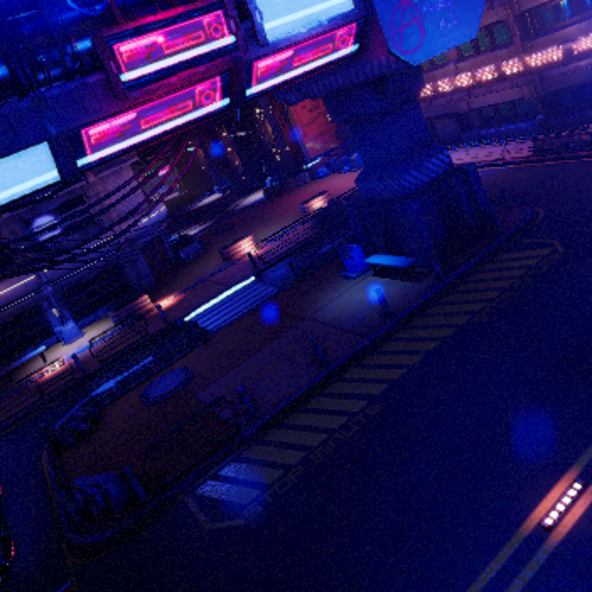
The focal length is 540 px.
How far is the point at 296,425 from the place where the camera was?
15721 millimetres

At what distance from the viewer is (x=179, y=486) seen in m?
15.1

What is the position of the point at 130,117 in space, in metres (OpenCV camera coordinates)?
(-4.09, -4.46, 12.69)

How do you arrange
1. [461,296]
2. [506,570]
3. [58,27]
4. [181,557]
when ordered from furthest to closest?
1. [461,296]
2. [181,557]
3. [58,27]
4. [506,570]

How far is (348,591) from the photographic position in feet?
35.1

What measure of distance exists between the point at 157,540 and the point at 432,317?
33.0 feet

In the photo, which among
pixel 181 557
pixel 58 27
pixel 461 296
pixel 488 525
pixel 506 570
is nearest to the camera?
pixel 506 570

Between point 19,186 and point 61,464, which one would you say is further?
point 61,464

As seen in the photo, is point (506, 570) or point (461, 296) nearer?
point (506, 570)

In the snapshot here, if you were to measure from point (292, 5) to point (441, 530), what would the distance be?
12.8 meters

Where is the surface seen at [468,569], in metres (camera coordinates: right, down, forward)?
(2.91, 4.51, 10.12)

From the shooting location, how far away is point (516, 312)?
53.2 feet

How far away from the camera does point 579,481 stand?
10563 mm

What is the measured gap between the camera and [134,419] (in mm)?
19533

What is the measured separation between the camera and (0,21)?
1067cm

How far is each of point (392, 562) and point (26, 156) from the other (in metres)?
11.2

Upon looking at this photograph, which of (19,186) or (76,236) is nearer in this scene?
(19,186)

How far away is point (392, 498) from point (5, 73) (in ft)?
40.5

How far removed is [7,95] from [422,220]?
14294 mm

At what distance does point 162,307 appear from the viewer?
29916 millimetres

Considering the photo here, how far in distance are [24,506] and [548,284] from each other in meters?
17.5

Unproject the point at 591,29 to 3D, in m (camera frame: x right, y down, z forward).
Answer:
(15.44, -14.02, 26.67)

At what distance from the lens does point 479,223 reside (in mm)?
21936
